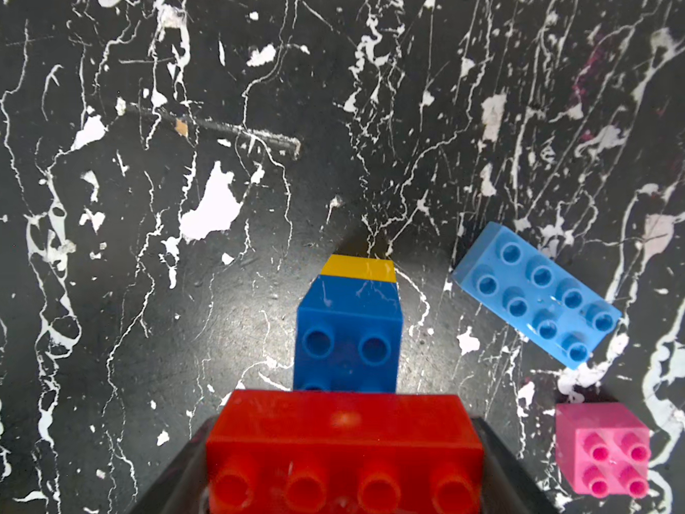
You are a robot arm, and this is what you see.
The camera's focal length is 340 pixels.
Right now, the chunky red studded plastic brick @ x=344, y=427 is 0.6in from the gripper tips.
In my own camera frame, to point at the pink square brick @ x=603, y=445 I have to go down.
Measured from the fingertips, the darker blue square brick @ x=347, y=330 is 1.0in away.
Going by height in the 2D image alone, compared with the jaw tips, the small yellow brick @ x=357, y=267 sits higher.
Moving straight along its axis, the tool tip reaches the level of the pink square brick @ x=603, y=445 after 1.5in.
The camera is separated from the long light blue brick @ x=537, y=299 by 6.0in.
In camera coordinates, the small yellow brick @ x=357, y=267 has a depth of 6.1in.
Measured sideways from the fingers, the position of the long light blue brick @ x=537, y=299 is 3.2in to the right.
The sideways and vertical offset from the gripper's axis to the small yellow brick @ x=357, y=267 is 0.1in to the right and 0.3in up.
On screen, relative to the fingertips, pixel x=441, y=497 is lower.
